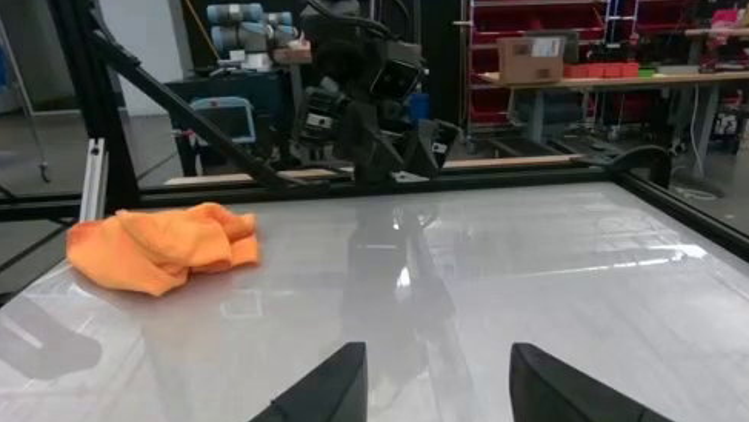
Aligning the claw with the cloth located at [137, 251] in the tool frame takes 26 cm left and 9 cm down.
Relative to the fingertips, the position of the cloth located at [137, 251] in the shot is higher.
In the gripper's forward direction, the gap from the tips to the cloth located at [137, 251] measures 36 cm.
